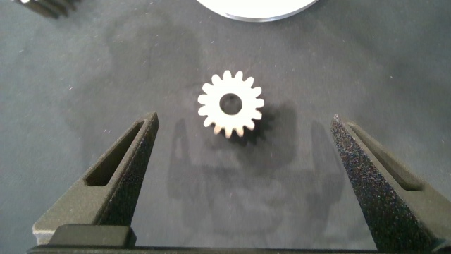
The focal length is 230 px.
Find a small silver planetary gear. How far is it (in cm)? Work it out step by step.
Location: (227, 88)
Edge pixels: (203, 104), (263, 104)
Size in pixels = 263 - 203 = 60 px
True size ≈ 3.9 cm
Depth = focal length × true size / size in pixels = 230 × 3.9 / 60 = 14.9 cm
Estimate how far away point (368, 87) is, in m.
0.164
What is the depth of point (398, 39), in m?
0.163
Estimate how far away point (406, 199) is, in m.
0.072
